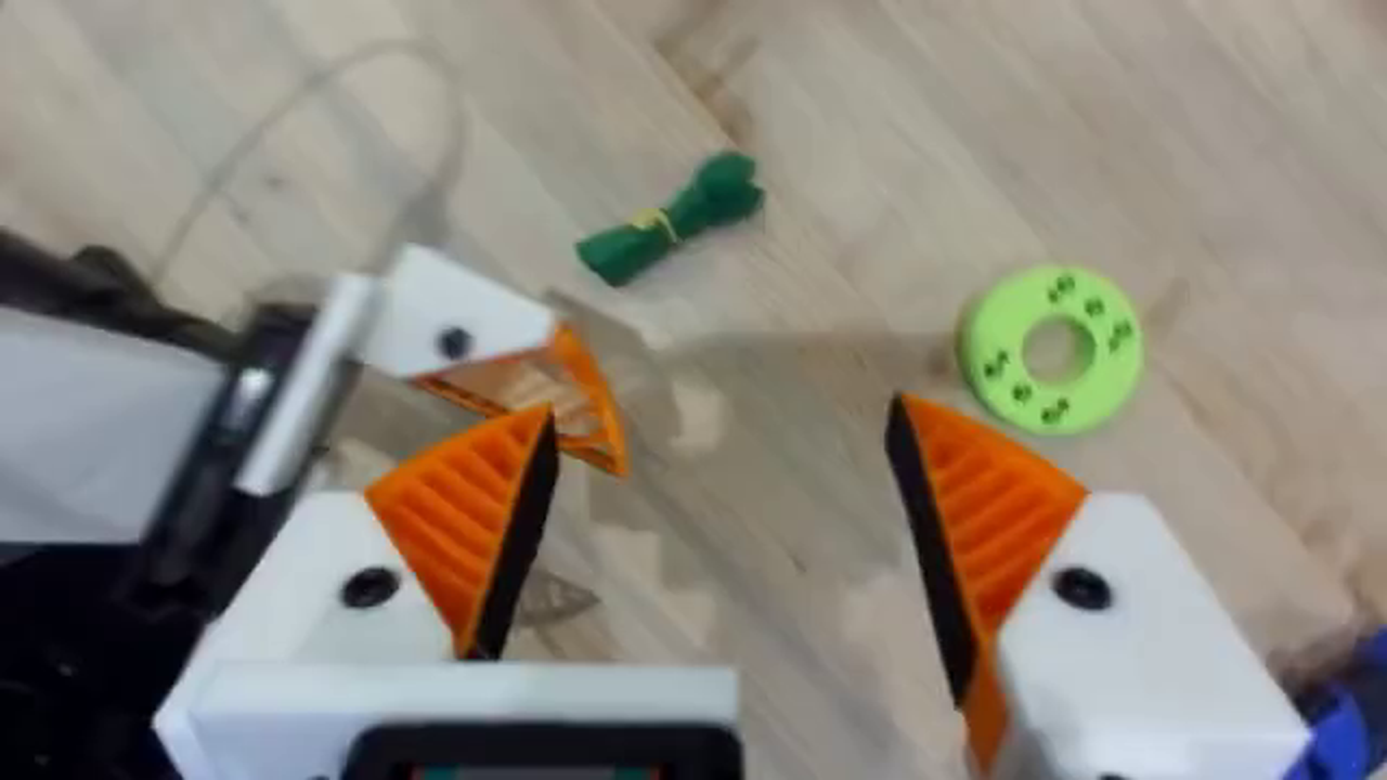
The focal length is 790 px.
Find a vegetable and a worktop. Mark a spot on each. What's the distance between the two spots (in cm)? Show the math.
Vegetable: at (672, 219), depth: about 40.3 cm
Worktop: at (1214, 196), depth: about 42.4 cm
Offset across the image: about 29.0 cm
Depth offset = 42.4 - 40.3 = 2.1 cm
Straight-line distance = sqrt(offset across the image^2 + depth offset^2) = sqrt(29.0^2 + 2.1^2) = 29.1 cm
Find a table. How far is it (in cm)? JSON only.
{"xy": [909, 109], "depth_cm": 42.3}
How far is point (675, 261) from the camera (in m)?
0.426
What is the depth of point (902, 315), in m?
0.426
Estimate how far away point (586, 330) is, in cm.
42.8
